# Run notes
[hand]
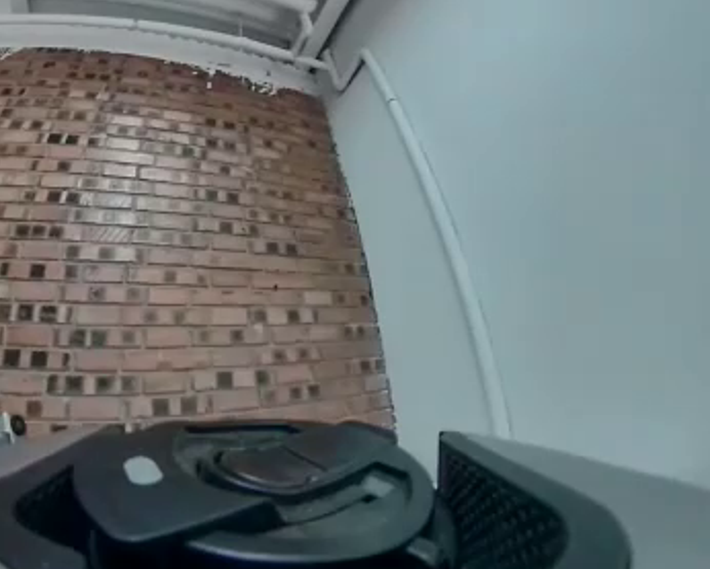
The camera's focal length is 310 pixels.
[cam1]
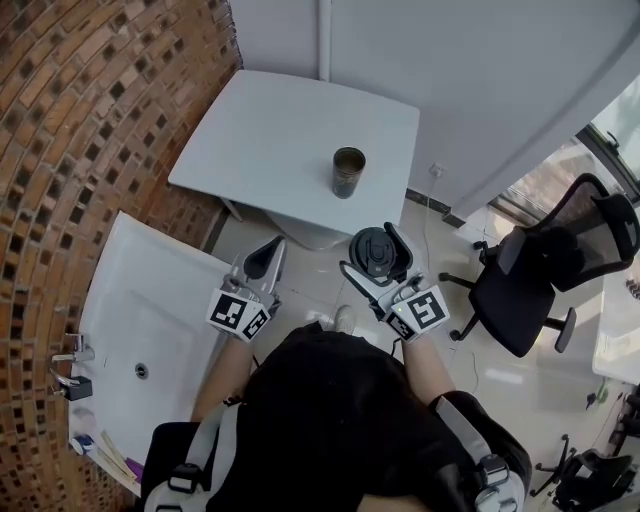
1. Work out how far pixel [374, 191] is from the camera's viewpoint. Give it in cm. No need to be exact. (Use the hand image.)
118 cm.
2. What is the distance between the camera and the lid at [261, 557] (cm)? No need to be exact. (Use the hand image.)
5 cm.
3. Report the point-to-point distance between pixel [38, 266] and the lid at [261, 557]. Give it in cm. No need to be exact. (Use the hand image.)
95 cm.
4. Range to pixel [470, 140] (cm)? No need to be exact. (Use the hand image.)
84 cm.
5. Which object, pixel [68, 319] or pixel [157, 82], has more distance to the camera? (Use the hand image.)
Pixel [157, 82].
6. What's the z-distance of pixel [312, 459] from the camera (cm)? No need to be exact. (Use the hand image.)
9 cm.
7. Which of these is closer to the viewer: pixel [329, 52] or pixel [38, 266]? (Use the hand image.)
Pixel [38, 266].
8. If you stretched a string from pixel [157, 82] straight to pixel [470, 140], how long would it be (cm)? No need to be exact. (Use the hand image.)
119 cm.
